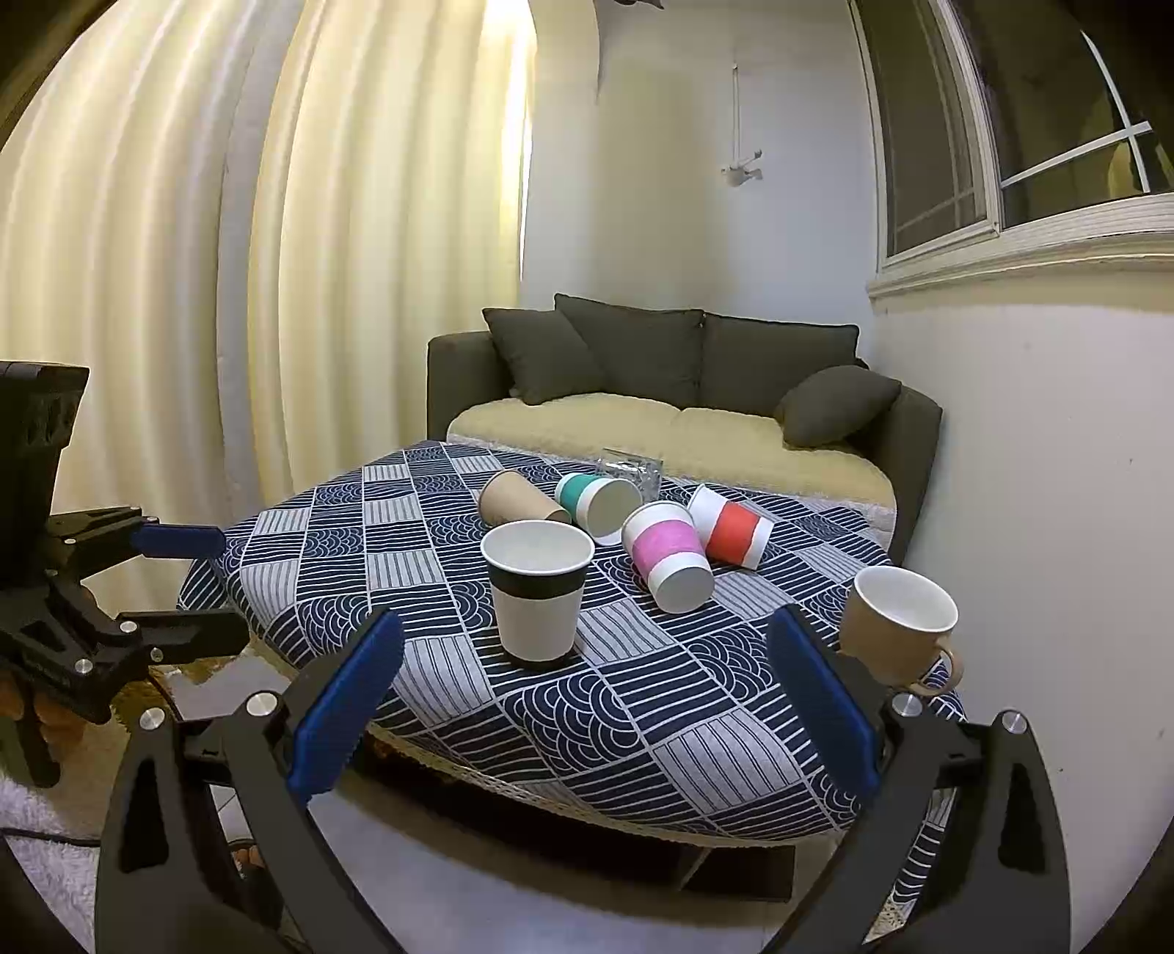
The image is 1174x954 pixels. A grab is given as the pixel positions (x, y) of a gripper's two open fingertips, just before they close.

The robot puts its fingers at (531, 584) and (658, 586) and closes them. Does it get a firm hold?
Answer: No

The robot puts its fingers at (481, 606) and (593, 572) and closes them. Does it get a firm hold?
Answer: Yes

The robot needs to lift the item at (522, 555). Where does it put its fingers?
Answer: [[473, 581], [601, 584]]

